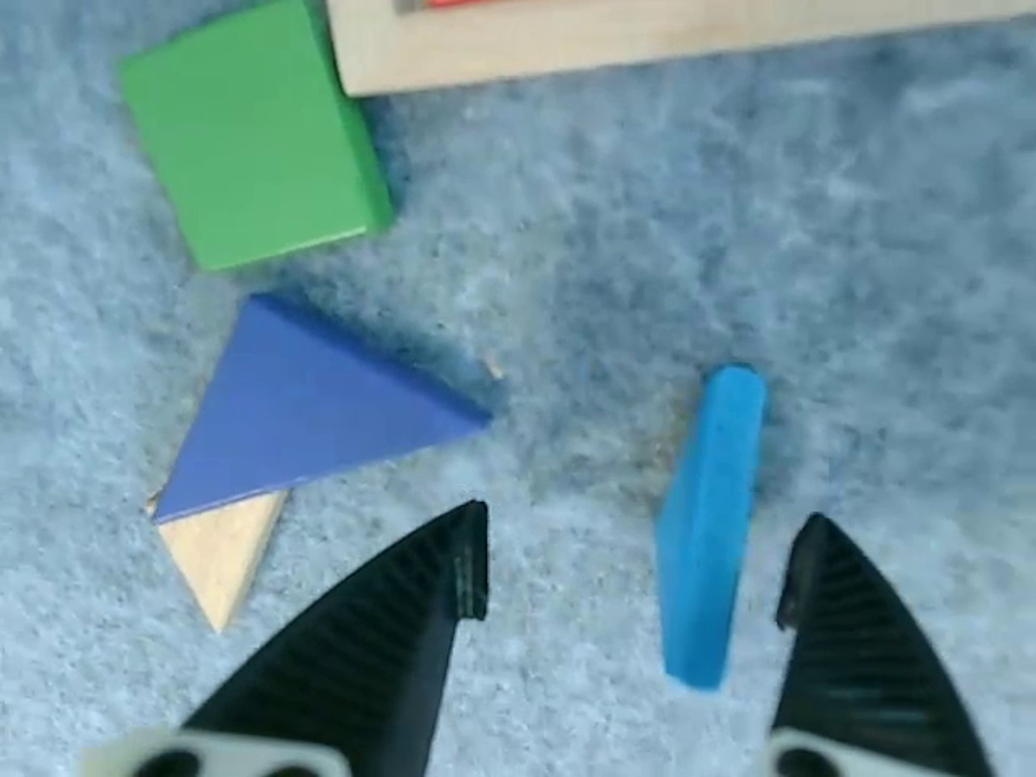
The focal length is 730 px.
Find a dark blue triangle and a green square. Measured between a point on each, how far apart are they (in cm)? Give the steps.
Dark blue triangle: pixel (303, 405), depth: about 12.8 cm
Green square: pixel (256, 144), depth: about 11.3 cm
Gap in the image plane: about 4.1 cm
Depth gap = 12.8 - 11.3 = 1.5 cm
Straight-line distance = sqrt(gap in the image plane^2 + depth gap^2) = sqrt(4.1^2 + 1.5^2) = 4.4 cm
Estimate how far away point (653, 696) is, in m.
0.145
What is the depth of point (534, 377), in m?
0.127
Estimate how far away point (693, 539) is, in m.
0.105
